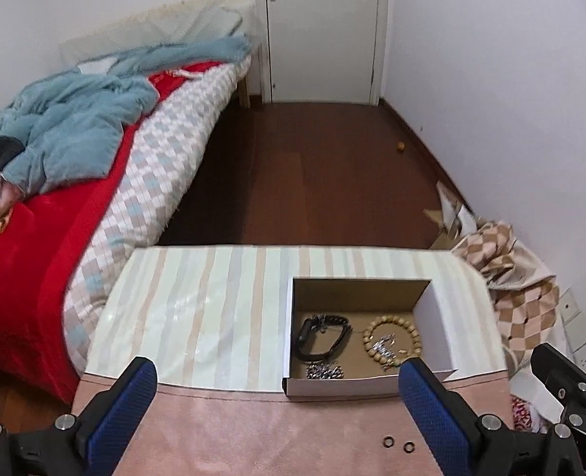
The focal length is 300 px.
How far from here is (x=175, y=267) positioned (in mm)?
418

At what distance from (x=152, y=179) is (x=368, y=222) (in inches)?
33.17

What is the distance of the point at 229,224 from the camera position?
112.8 cm

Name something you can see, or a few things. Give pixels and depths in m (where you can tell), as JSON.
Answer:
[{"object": "striped cloth", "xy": [201, 302], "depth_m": 0.374}, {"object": "wooden bead bracelet", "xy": [392, 334]}, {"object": "bed", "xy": [47, 216], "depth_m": 0.433}, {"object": "pink cloth", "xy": [274, 466], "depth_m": 0.233}, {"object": "silver chain", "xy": [324, 371]}, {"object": "black band", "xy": [319, 339]}]

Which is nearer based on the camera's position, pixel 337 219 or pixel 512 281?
pixel 512 281

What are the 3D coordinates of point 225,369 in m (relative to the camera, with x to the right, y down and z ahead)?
(-0.078, 0.151, 0.310)

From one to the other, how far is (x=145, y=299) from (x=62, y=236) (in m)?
0.204

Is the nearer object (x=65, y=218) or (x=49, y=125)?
(x=65, y=218)

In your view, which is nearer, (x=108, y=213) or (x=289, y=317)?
(x=289, y=317)

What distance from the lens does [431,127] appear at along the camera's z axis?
56.59 inches

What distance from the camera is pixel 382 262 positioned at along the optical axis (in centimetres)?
42.8

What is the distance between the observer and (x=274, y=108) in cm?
203.1

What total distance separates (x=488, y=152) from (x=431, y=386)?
3.979 feet

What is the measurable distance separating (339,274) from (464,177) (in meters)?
1.092

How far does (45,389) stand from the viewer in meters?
0.382

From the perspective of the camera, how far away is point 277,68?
1.947 meters

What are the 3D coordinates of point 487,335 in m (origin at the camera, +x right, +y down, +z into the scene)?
(0.280, 0.128, 0.337)

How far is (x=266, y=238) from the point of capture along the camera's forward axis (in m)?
1.082
